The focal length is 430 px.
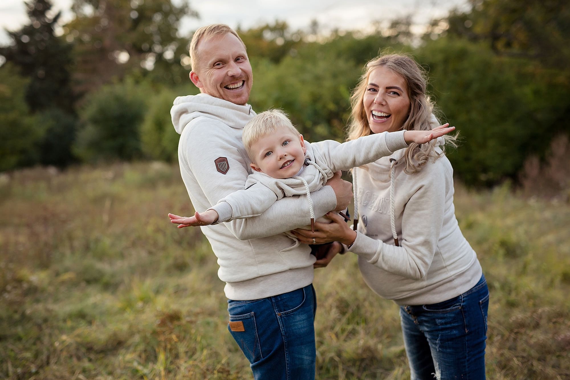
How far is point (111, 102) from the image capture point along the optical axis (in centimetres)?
1775

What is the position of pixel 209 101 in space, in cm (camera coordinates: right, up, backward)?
(-36, 42, -202)

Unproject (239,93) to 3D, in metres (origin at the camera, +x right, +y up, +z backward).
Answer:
(-0.23, 0.48, -2.14)

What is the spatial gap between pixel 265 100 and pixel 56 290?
23.1 feet

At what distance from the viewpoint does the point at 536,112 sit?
1446 centimetres

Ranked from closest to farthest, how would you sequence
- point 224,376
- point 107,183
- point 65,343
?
point 224,376
point 65,343
point 107,183

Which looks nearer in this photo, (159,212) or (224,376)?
(224,376)

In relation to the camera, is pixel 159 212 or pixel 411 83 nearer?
pixel 411 83

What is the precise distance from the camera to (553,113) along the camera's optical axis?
47.4ft

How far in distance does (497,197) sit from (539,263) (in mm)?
3578

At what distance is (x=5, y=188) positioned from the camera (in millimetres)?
11320

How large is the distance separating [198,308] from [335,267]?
64.5 inches

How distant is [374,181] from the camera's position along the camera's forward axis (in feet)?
7.36

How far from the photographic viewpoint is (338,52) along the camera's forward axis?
1443cm

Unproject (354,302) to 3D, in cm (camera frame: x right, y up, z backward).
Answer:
(65, -105, -402)

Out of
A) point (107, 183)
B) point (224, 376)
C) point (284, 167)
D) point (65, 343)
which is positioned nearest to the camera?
point (284, 167)

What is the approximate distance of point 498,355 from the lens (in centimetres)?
314

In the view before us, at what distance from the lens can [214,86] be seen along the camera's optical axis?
6.86 ft

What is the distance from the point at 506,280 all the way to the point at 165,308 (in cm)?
346

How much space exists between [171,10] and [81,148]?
18.1 meters

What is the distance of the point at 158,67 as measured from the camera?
30.4m

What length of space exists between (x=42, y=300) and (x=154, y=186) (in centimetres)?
651
